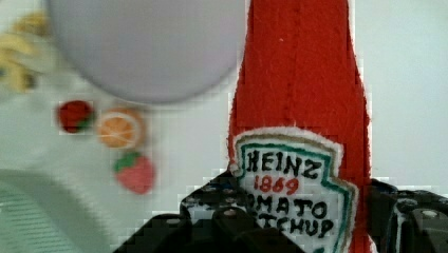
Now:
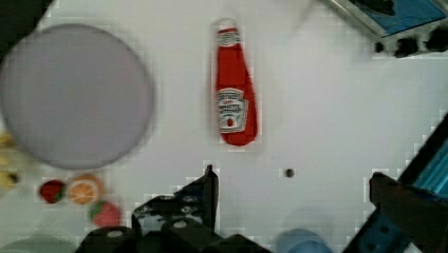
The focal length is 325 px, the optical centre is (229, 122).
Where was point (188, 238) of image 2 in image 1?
on the gripper
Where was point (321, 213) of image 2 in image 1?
out of view
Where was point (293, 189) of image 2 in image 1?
out of view
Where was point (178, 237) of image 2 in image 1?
on the gripper
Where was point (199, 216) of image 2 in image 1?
on the gripper
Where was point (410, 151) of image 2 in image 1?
out of view
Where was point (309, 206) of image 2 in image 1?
out of view
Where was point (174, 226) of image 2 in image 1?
on the gripper
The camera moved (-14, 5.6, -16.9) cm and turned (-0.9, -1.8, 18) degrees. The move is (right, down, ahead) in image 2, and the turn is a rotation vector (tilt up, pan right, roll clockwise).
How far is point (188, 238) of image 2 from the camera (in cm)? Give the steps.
Match in image 1: it moves with the camera, so can't triangulate
Estimated depth ≈ 9.3 cm
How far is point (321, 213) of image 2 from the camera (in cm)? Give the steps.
Match in image 1: out of view, so can't triangulate
Estimated depth ≈ 49.7 cm
